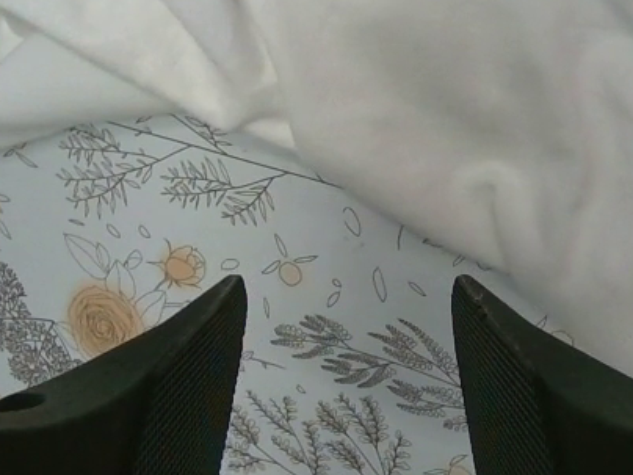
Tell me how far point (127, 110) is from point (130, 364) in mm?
167

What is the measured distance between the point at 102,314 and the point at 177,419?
0.636ft

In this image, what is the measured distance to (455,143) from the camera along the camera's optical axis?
194mm

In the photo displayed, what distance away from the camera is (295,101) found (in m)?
0.211

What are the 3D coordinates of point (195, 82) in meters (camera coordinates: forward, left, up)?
(0.223, 0.044, 0.056)

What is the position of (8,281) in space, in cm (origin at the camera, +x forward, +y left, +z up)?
(29.3, 14.2, -2.0)

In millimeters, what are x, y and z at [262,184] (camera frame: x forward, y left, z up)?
(226, 20, 20)

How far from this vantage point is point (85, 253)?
269 millimetres

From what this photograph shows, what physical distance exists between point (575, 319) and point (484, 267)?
0.033 metres

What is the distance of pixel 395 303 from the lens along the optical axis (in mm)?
220

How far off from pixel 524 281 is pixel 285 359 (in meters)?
0.099

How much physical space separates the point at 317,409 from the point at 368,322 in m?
0.047

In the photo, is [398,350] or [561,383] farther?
[398,350]

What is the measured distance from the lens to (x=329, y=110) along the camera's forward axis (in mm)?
207

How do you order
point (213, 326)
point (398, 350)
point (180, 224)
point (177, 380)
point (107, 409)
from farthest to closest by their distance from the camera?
1. point (180, 224)
2. point (398, 350)
3. point (213, 326)
4. point (177, 380)
5. point (107, 409)

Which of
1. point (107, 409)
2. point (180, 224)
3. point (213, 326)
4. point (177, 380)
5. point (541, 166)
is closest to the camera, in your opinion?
point (107, 409)

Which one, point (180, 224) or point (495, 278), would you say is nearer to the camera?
point (495, 278)

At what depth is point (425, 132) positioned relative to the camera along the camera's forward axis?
0.197 m

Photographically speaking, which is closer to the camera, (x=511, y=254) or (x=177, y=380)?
(x=177, y=380)

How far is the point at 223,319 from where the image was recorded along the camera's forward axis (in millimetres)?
127

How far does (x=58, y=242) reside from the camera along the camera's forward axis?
0.897 ft

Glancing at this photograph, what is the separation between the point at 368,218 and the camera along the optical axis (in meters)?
0.214

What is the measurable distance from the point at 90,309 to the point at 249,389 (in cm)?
8.1
